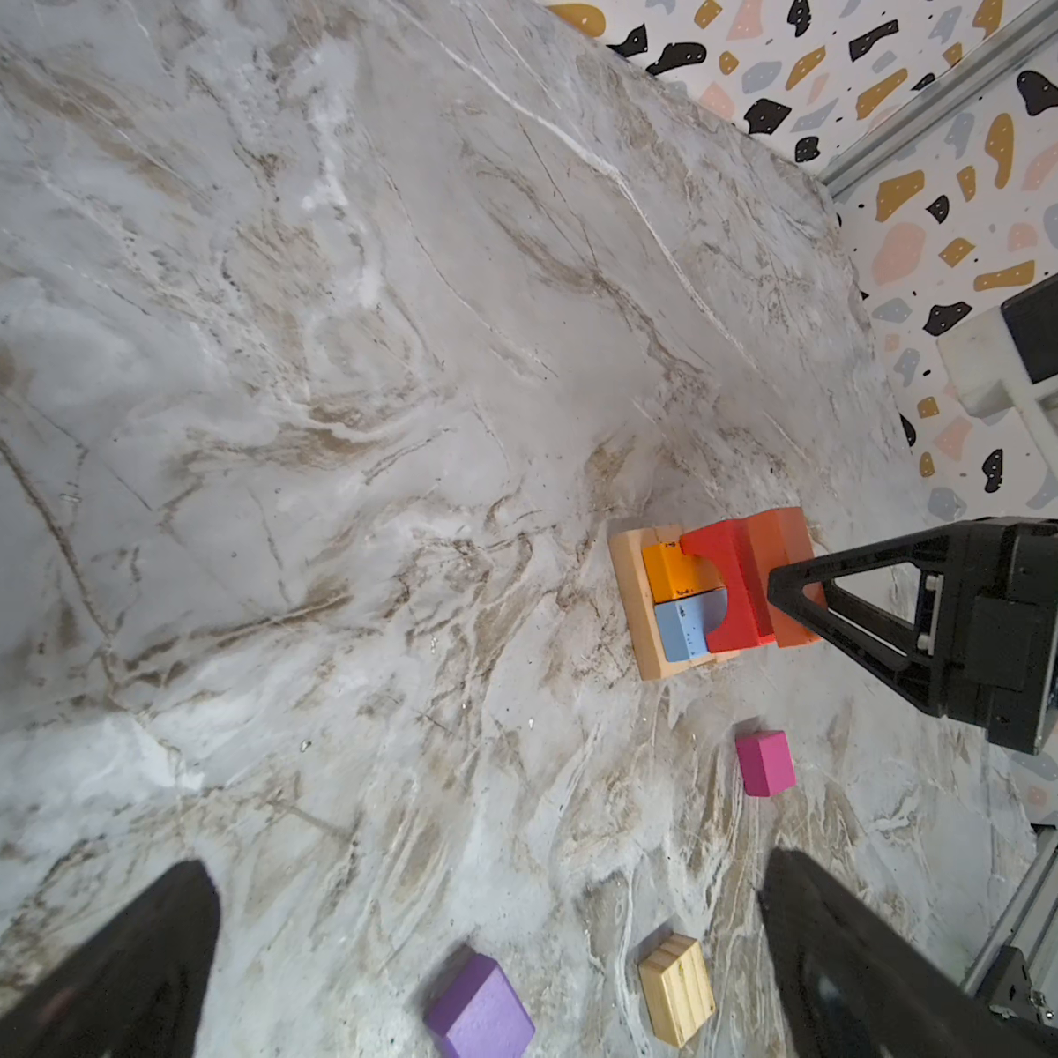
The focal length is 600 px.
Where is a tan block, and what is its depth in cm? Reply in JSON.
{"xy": [676, 972], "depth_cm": 27.1}
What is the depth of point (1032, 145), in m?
0.609
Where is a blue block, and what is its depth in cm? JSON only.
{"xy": [689, 614], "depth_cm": 30.9}
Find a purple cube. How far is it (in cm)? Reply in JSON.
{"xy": [477, 1019], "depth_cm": 21.2}
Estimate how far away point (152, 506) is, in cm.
20.4
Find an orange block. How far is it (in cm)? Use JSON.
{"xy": [782, 545], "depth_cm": 27.8}
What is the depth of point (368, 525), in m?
0.249
